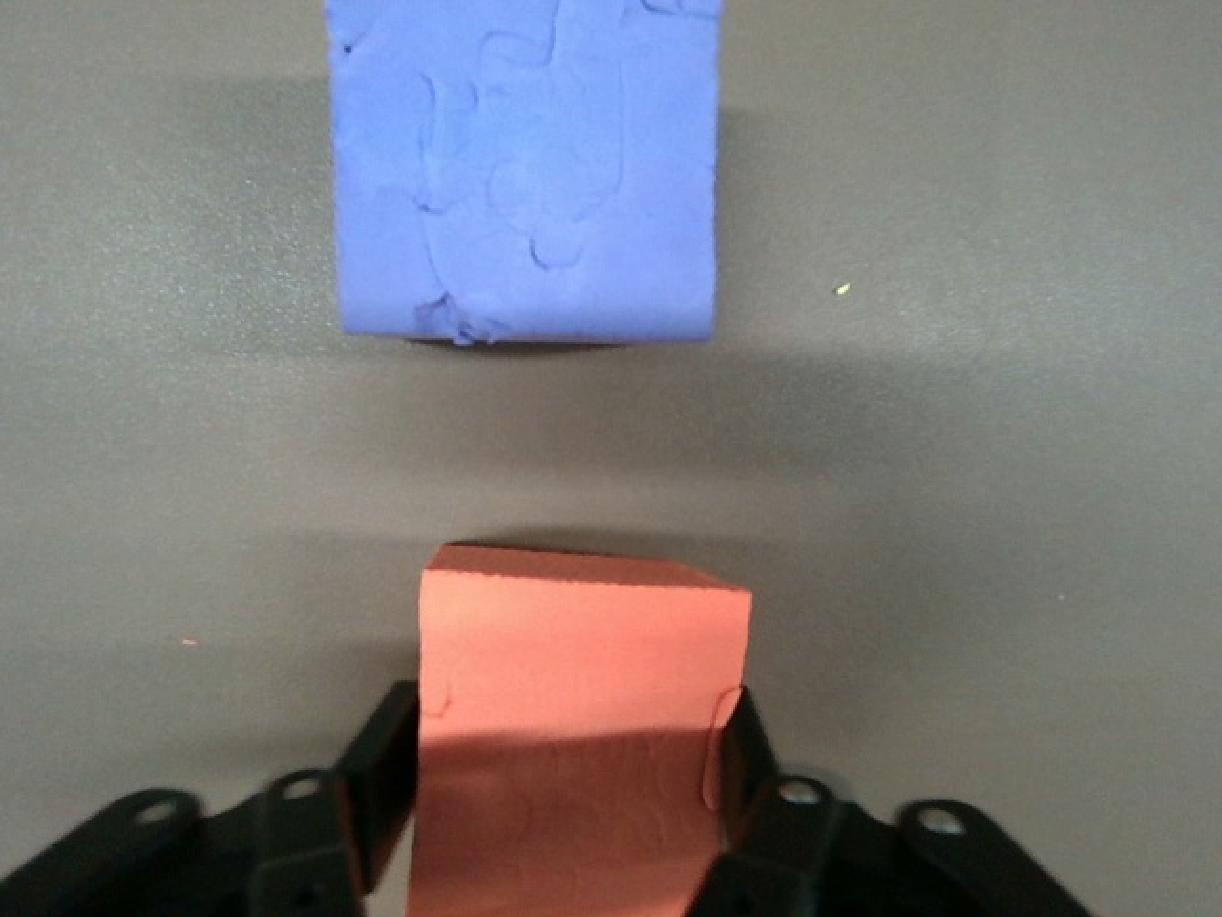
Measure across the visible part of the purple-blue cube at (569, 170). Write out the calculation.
True size ≈ 6.0 cm
Edge pixels: (337, 170), (713, 170)
Apparent size = 713 − 337 = 376 px
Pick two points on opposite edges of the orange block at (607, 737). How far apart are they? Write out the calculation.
True size ≈ 5.6 cm
Edge pixels: (421, 730), (715, 742)
Apparent size = √((715 − 421)² + (742 − 730)²) = 294 px
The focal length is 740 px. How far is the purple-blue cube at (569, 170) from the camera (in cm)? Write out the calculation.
Distance from the camera = focal length × true size / apparent size = 740 × 6.0 / 376 = 11.8 cm
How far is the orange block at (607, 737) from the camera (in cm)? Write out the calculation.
Distance from the camera = focal length × true size / apparent size = 740 × 5.6 / 294 = 14.1 cm
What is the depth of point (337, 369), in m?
0.174
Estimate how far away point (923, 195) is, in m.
0.186
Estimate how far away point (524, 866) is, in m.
0.141
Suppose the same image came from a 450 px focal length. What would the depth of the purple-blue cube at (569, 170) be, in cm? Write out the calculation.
Distance from the camera = focal length × true size / apparent size = 450 × 6.0 / 376 = 7.2 cm
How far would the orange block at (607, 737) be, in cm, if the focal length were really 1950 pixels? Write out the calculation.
Distance from the camera = focal length × true size / apparent size = 1950 × 5.6 / 294 = 37.1 cm
